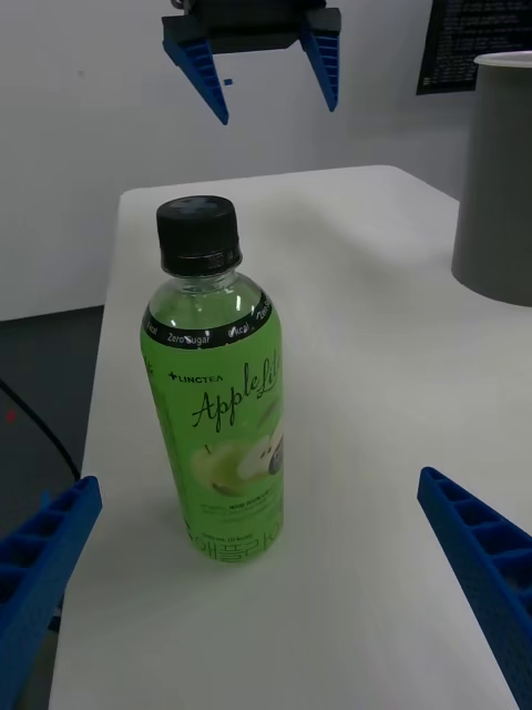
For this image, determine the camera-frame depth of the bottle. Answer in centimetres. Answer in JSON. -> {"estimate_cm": 16.9}
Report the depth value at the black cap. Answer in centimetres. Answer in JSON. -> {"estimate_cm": 15.6}
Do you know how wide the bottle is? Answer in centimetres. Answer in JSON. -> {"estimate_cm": 5.9}
